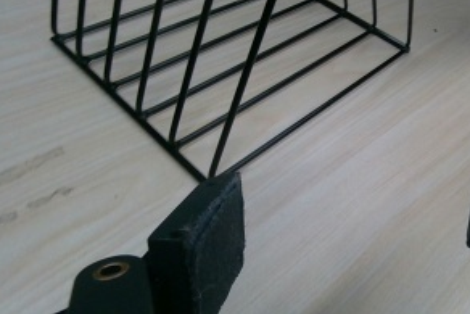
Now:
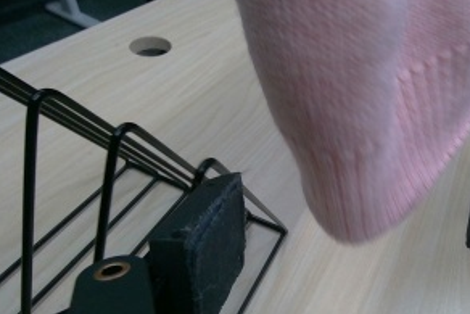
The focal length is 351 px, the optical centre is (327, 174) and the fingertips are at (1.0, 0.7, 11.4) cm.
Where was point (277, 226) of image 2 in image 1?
[403, 44]
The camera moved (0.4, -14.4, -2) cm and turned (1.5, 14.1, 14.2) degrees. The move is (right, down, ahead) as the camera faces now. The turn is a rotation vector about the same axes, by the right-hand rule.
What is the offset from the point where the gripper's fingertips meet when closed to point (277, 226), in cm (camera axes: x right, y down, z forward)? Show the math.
Same point in image 1: (403, 44)
Lens distortion: small
Without the rotation = (403, 44) rotated by (-1.5, -14.1, -14.2) degrees = (284, 52)
Shift in y = 52 - 226 = -174 px
Pixels from centre = 52 - 174 = -122 px
Depth = (focal length × move down - pixels from centre × move ahead) / shift = (351 × (-14.4) - (-122) × (-2)) / (-174) = (-5054.4 - 244) / (-174) = -5298.4 / (-174) = 30.5 cm
Right of the camera = (x - centre x) × depth / focal length = (277 - 327) × 30.5 / 351 = -4.3 cm
Down from the camera = (y - centre y) × depth / focal length = (226 - 174) × 30.5 / 351 = 4.5 cm
From the fingertips = (right, down, depth) - fingertips = (-4.3, 4.5, 30.5) - (1.0, 0.7, 11.4) = (-5.3, 3.8, 19.1) cm
Between the fingers? no
